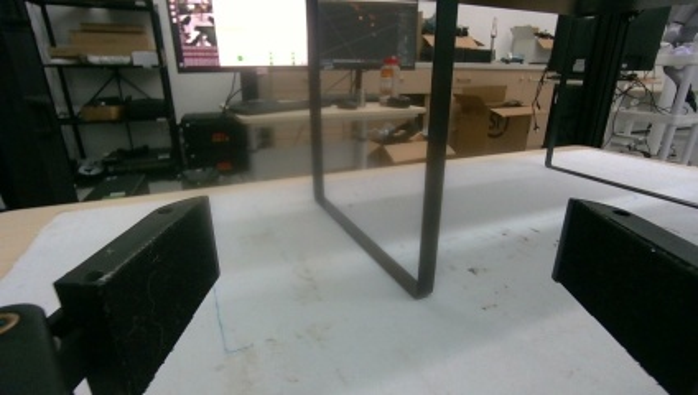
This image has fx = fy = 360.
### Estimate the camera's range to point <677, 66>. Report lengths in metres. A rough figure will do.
2.30 m.

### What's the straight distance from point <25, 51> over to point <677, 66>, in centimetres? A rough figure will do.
374 cm.

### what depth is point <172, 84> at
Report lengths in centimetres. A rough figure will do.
274 cm.

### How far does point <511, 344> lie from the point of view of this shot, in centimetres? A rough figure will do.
19 cm.

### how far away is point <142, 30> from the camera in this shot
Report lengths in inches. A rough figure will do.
98 in.

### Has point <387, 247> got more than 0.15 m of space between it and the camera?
Yes.

